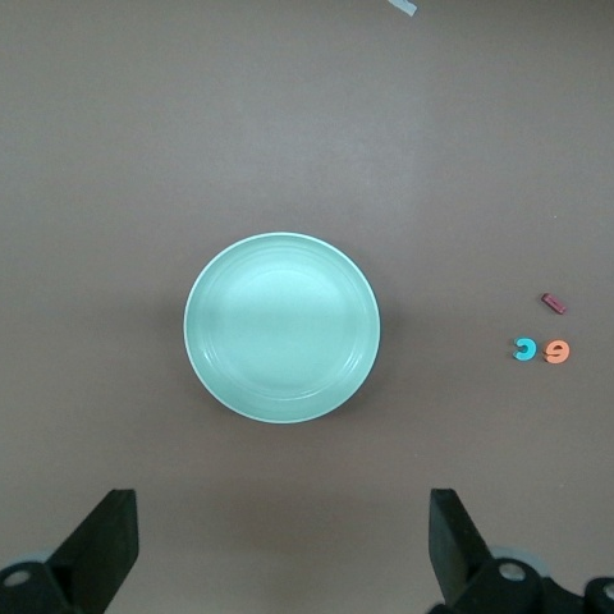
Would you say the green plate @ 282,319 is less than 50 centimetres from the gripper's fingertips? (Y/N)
Y

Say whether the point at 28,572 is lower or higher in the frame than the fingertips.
lower

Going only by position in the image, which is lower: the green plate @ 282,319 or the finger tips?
the finger tips

